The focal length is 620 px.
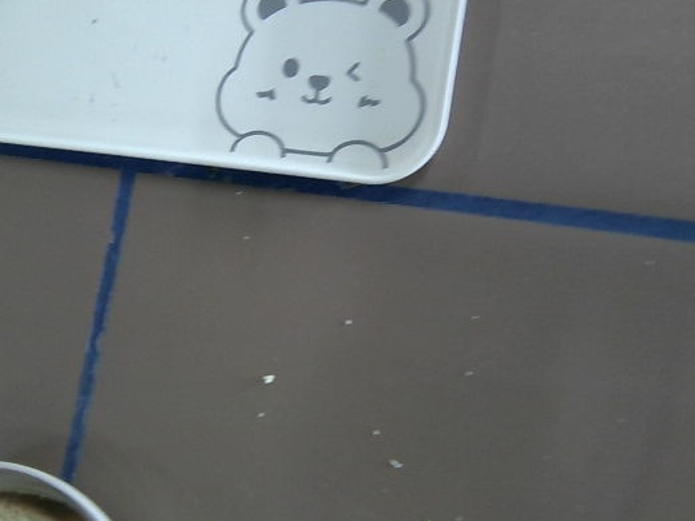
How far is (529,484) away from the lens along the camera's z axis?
0.988 ft

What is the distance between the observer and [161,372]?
34.4cm

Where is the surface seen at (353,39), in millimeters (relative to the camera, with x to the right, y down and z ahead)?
(3, -120, 331)

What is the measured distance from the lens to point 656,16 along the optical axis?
303mm

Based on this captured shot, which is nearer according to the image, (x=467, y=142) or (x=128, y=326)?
(x=467, y=142)

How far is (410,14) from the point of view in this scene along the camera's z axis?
1.069 feet

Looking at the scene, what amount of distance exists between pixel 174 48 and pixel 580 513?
32.5 cm

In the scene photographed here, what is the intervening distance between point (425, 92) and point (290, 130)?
75 millimetres

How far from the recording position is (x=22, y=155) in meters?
0.374

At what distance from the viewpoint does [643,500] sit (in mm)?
291

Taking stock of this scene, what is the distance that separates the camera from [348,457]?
32.0cm

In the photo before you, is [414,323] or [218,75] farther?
[218,75]

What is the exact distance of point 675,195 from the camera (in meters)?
0.296

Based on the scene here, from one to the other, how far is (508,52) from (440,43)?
35mm

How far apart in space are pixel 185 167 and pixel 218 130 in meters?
0.029

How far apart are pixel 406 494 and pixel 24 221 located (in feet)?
0.896

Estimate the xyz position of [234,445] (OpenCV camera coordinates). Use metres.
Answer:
(-0.061, 0.099, 0.333)

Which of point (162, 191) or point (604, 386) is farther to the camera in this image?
point (162, 191)

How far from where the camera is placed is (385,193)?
0.325 m

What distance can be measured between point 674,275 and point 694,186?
0.043 meters

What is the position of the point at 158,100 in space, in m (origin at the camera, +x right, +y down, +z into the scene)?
(-0.110, -0.093, 0.354)
